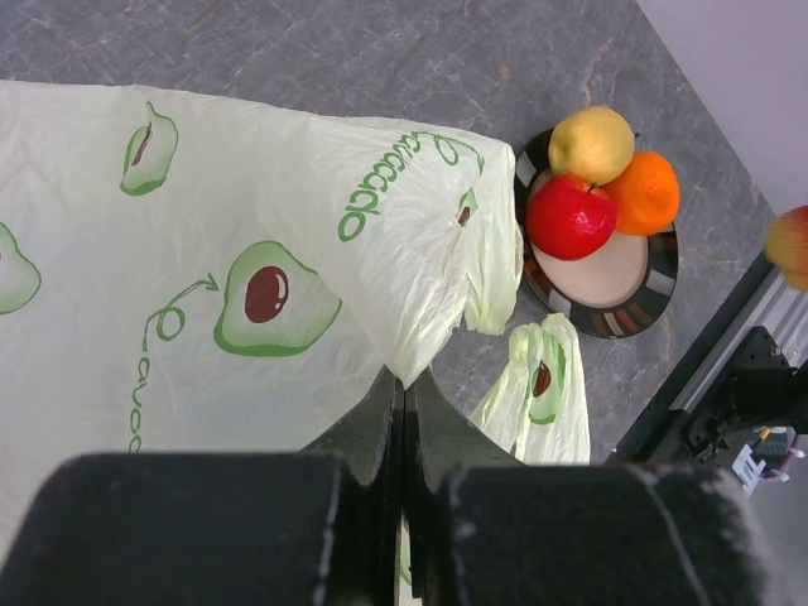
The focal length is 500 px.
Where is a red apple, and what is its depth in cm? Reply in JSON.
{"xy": [571, 221], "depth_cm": 42.1}
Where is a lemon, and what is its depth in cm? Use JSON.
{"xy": [594, 142], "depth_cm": 43.9}
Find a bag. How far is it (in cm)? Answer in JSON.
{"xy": [284, 211], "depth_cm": 16.8}
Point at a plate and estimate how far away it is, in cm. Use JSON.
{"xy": [612, 293], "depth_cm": 50.5}
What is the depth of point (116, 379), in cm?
28.4
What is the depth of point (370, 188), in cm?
15.5
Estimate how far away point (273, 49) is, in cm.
42.2
